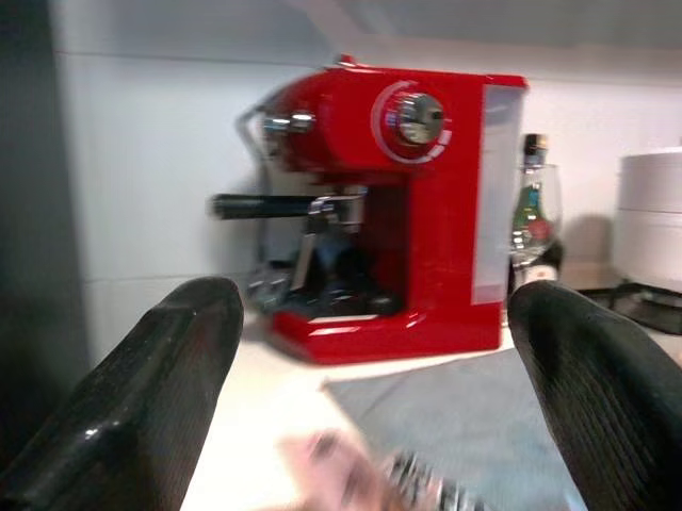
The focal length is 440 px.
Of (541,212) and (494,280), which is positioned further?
(541,212)

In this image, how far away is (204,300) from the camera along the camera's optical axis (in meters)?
0.081

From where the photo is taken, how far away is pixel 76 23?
51.9 centimetres

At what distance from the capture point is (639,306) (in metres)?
0.556

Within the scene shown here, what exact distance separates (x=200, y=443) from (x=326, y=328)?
1.098 ft

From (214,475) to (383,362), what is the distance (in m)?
0.208

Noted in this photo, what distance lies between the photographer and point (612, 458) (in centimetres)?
6.5

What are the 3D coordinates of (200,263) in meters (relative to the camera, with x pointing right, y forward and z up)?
(-0.193, 0.593, -0.011)

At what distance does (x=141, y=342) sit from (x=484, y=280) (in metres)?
0.410

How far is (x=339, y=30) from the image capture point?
0.579 meters

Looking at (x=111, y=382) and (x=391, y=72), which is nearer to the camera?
(x=111, y=382)

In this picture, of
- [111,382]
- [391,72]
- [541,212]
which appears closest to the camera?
[111,382]

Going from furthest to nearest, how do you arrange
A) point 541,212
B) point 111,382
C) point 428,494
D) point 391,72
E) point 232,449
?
point 541,212
point 391,72
point 232,449
point 428,494
point 111,382

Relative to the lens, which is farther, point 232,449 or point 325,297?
point 325,297

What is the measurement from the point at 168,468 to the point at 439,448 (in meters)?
0.231

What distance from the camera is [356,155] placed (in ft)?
1.282

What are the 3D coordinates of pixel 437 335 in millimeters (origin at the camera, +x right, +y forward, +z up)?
(94, 431, -80)

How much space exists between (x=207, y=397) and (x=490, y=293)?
1.320 feet

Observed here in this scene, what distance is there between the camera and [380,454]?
10.21 inches

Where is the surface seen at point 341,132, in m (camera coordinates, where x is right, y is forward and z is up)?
(-0.001, 0.384, 0.108)

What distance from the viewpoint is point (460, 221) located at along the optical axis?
1.376ft

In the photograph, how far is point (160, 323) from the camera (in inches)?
2.83

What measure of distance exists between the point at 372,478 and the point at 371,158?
272 mm
